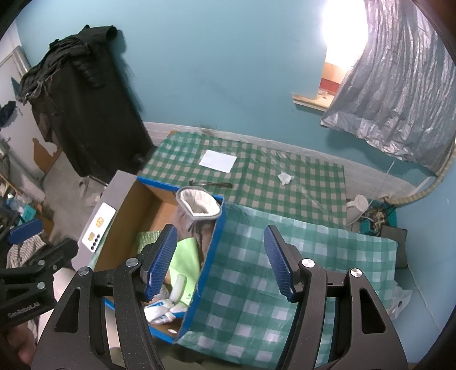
the white paper at column 217, row 161 longest visible dimension: 7 in.
the green checked cloth at column 314, row 197 ↔ the box at column 149, row 203 distance: 30 in.
the small white scrap at column 284, row 178 distance from the white paper at column 217, row 161: 15 in.
sensor-to-white paper at column 217, row 161 distance: 39 in.
